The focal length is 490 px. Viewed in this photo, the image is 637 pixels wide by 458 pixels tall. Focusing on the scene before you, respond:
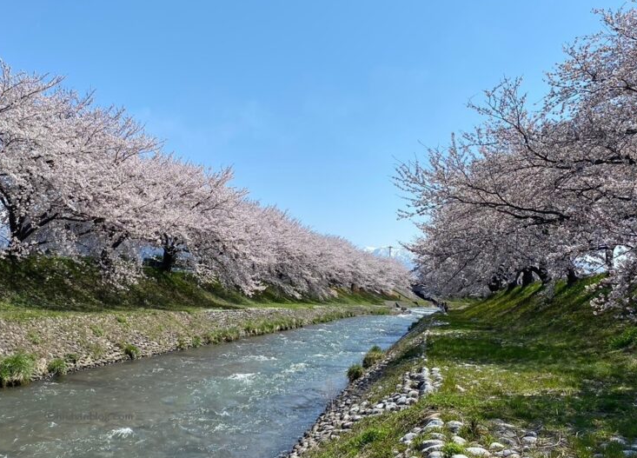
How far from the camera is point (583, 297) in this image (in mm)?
26023

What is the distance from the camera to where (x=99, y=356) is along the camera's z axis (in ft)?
70.4

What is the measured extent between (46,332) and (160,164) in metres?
25.5

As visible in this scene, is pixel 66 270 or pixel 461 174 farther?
pixel 66 270

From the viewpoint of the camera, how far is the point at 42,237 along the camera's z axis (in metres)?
30.8

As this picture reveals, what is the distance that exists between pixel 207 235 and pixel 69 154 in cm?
1584

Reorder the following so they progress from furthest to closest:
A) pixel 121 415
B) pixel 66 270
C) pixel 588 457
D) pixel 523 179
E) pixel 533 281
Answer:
pixel 533 281
pixel 66 270
pixel 523 179
pixel 121 415
pixel 588 457

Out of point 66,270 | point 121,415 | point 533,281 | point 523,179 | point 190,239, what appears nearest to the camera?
point 121,415

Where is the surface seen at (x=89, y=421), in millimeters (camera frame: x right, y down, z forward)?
(-6526, 5455, 13598)

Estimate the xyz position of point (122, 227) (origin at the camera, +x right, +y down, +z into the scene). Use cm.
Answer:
(-1307, -11, 3180)

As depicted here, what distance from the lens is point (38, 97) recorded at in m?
28.2

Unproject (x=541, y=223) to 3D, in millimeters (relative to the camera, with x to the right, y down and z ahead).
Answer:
(7891, -205, 18506)

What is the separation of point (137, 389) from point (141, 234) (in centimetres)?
1708

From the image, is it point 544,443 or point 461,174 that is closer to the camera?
point 544,443

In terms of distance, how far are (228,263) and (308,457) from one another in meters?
35.8

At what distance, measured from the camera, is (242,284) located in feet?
151

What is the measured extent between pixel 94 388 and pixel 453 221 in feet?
52.7

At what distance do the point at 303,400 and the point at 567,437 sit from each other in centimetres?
1110

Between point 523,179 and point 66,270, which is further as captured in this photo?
point 66,270

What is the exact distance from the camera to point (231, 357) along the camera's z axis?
25.5 m

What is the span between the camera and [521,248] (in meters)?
27.3

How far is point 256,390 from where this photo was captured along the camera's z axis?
60.9 ft

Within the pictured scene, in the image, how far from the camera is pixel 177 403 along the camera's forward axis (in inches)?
632
